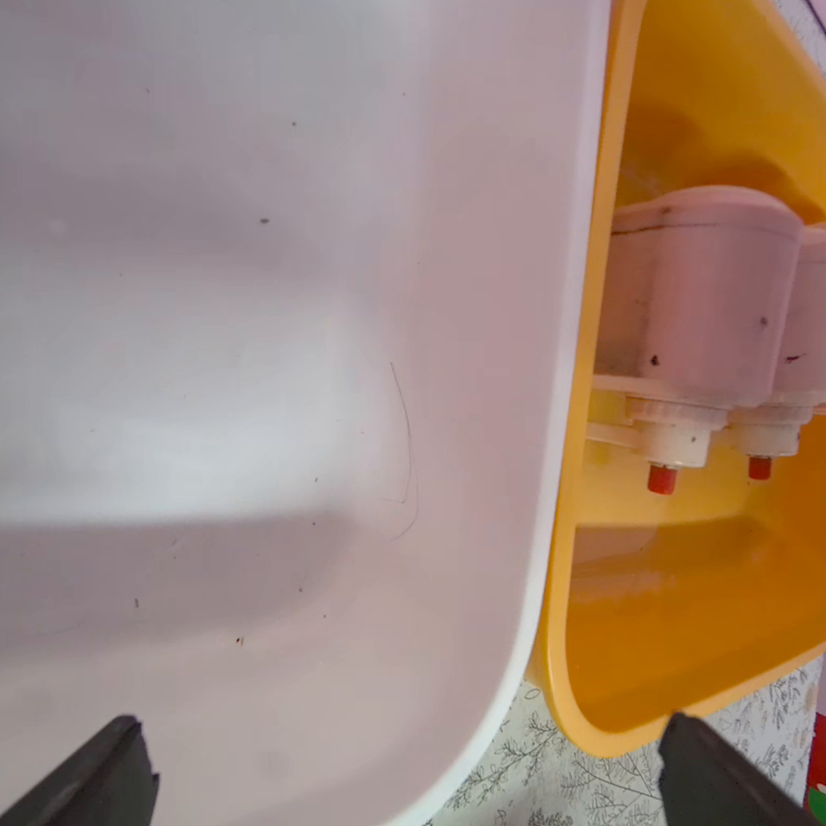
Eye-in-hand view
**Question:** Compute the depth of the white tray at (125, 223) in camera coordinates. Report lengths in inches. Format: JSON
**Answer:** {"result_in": 5.5}

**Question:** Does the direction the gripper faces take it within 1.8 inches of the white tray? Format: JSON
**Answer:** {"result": false}

